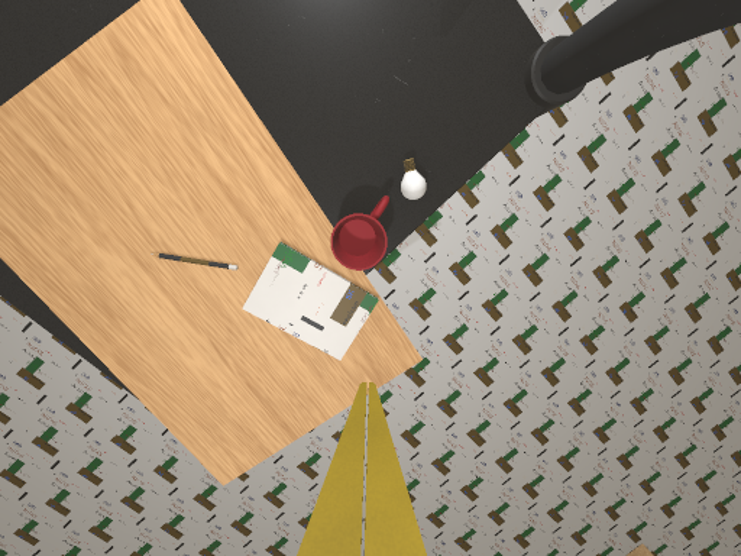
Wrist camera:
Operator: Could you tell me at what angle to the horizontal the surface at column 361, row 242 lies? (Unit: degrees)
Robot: 0
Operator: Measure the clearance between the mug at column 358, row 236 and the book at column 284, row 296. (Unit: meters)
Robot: 0.033
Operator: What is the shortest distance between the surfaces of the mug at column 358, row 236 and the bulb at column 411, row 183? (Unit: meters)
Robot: 0.028
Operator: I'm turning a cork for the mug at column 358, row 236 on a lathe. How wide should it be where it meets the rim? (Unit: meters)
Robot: 0.072
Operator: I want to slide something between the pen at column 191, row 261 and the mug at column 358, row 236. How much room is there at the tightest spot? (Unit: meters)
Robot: 0.160
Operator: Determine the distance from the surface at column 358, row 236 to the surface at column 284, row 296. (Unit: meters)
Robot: 0.152
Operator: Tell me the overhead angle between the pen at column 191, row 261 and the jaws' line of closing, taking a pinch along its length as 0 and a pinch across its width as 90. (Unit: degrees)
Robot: 9
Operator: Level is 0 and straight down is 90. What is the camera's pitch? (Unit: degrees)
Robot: 77
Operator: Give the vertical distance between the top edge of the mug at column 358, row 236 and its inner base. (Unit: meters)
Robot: 0.072
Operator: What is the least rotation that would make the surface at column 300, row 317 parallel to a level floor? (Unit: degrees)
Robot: 0
